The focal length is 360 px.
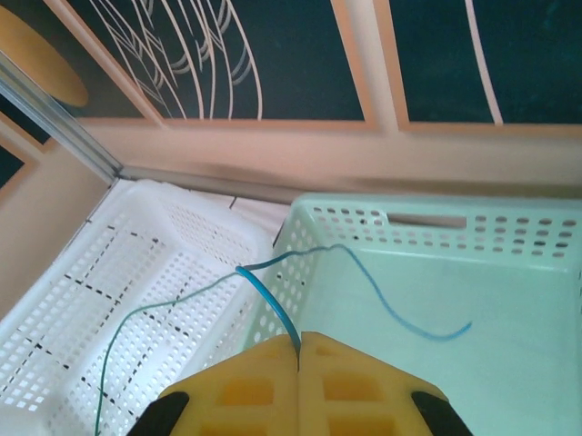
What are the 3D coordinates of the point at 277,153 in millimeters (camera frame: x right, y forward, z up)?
(-17, 460, 87)

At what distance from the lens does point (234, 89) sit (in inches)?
15.46

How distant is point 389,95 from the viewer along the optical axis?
311mm

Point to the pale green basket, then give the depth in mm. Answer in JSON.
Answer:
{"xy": [509, 227], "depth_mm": 292}

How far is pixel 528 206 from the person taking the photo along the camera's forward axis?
10.67 inches

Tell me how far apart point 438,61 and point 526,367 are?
247 millimetres

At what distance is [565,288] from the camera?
0.298m

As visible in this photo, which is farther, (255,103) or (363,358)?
(255,103)

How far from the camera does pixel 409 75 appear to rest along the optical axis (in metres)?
0.286

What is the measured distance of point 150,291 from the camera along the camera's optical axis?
484mm

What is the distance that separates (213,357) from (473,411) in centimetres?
21.3

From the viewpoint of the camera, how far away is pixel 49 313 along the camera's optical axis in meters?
0.427

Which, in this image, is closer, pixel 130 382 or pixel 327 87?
pixel 327 87

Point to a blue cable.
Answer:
(245, 272)

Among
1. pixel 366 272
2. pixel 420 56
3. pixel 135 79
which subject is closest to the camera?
pixel 420 56

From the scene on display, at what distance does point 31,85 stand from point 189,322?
0.493m

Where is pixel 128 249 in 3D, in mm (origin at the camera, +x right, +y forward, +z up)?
(-215, 476, -37)

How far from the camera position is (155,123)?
0.532 m

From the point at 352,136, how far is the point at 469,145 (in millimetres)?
112
